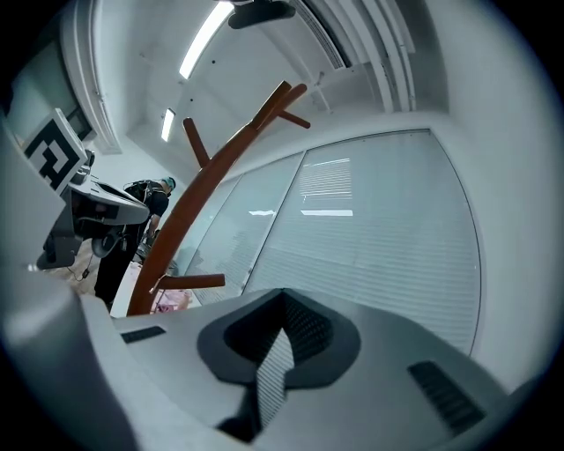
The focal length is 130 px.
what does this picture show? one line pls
A fisheye gripper-camera view of a brown wooden peg stand in a bright room, with glass panels behind it and a person off to the left.
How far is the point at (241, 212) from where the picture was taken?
Roughly 118.3 cm from the viewpoint.
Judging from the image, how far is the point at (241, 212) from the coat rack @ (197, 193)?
Looks like 107.0 cm.
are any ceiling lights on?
Yes, there are lit strip lights on the ceiling.
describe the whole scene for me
Fisheye view from a gripper in a white-walled room, with the grey gripper body and its dark textured part across the bottom. A brown wooden stand with several branch-like pegs leans across the middle, in front of large glass panels with blinds. On the left there's a person in dark clothing and some equipment with a black-and-white square marker.
